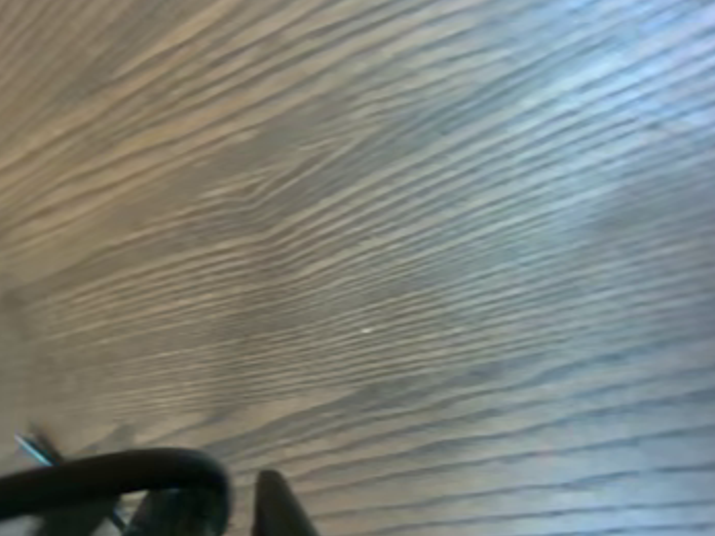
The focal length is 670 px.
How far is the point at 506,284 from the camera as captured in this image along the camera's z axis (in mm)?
232

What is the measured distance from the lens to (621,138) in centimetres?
20.6

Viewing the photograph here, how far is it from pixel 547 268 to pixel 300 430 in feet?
0.414

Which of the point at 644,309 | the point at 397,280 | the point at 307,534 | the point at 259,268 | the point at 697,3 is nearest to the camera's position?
the point at 307,534

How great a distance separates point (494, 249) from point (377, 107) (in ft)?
0.206

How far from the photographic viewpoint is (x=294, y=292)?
10.71 inches

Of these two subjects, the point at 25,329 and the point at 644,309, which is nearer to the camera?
the point at 644,309

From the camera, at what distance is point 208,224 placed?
0.934 feet

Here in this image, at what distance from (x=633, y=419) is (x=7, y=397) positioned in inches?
13.93

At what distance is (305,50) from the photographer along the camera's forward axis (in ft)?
0.800

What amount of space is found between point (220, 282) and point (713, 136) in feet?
0.606

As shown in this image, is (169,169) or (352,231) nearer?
(352,231)

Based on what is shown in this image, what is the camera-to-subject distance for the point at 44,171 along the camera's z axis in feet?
1.077

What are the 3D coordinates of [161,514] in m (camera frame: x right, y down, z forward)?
(-0.023, 0.029, 0.076)

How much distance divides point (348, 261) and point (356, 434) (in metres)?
0.072

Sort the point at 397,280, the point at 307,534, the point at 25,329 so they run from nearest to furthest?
the point at 307,534 → the point at 397,280 → the point at 25,329

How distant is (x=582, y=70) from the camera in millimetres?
206

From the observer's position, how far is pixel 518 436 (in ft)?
0.797

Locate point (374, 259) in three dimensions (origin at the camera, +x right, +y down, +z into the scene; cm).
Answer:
(0.6, -0.3, 25.2)

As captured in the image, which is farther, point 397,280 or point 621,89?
point 397,280

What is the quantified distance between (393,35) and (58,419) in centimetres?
29.2

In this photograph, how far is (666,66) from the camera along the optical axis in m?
0.197

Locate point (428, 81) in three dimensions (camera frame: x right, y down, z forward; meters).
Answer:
(0.023, -0.062, 0.227)
